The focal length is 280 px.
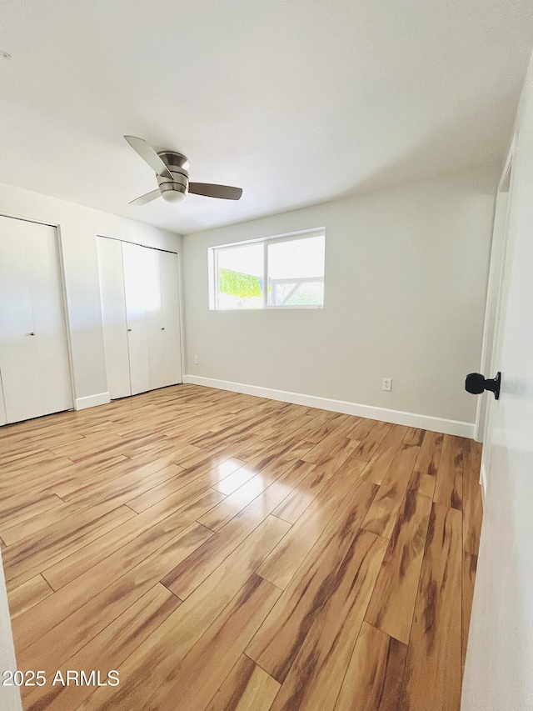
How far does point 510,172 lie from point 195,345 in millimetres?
3857

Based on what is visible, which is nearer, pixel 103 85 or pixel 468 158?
pixel 103 85

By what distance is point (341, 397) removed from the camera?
3.05m

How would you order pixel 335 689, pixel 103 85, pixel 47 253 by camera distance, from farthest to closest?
pixel 47 253
pixel 103 85
pixel 335 689

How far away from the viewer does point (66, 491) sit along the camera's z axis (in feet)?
5.60

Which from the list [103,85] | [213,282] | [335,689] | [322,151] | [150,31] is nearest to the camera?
[335,689]

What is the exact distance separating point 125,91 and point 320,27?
40.6 inches

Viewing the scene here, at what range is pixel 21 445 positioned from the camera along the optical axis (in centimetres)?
233

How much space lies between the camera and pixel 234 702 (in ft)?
2.52

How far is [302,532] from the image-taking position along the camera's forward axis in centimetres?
137

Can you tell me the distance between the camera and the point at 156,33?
46.6 inches

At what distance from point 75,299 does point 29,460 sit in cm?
181

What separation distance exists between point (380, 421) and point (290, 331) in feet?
4.59

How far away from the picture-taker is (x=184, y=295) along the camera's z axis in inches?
170

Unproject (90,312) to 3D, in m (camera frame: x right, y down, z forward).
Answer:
(-2.09, -0.51, 3.27)

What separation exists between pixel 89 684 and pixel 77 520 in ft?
2.67

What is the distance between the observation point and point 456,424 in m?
2.45

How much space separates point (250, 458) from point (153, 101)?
7.65 ft

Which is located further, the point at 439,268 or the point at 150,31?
the point at 439,268

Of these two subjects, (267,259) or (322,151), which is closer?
(322,151)

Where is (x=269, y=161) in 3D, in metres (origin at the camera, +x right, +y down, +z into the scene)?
(0.02, -1.52, 2.15)

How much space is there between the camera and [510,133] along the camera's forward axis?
1.77m

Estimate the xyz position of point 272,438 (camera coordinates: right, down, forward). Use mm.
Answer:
(55, 734, 2430)
